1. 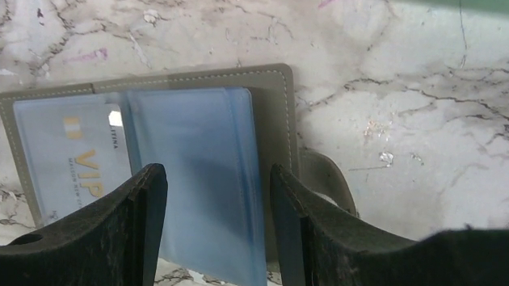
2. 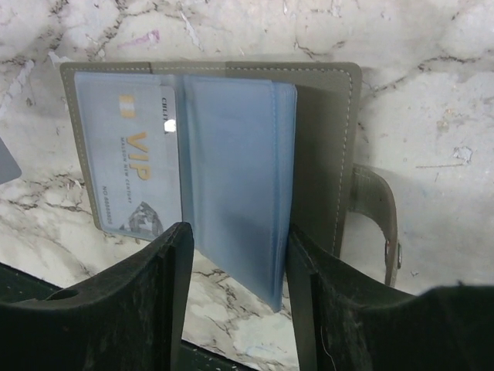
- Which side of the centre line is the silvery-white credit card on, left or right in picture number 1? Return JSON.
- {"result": "left"}
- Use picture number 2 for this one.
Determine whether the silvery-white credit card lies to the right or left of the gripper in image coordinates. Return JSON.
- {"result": "left"}
